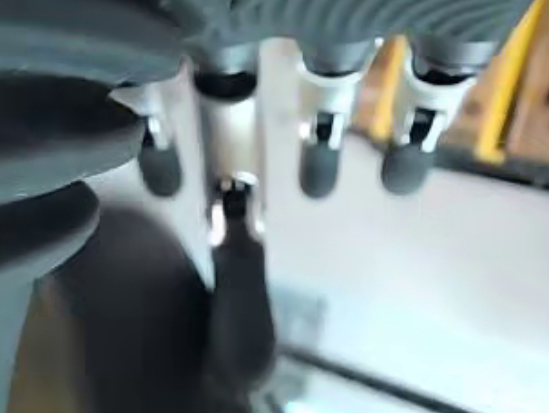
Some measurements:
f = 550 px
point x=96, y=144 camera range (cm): 7.3
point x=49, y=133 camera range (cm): 6.8
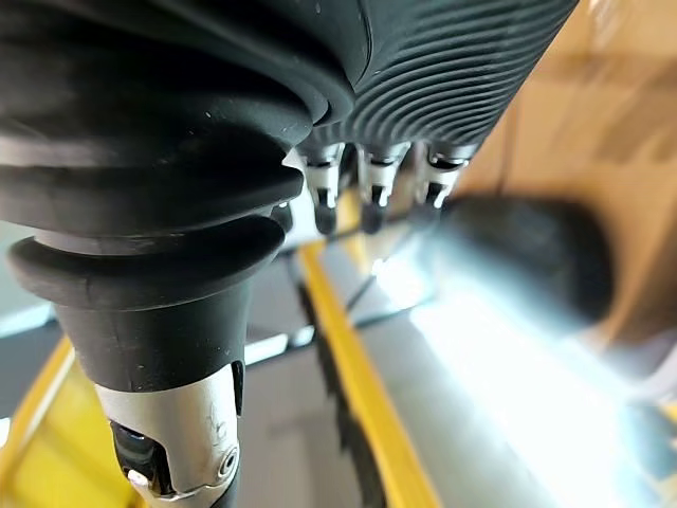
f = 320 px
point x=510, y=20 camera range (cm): 6.4
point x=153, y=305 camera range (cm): 6.3
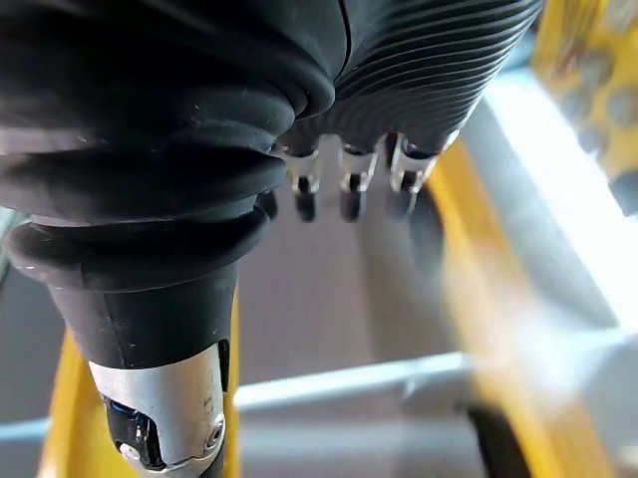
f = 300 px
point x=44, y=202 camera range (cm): 5.0
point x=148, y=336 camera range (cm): 7.4
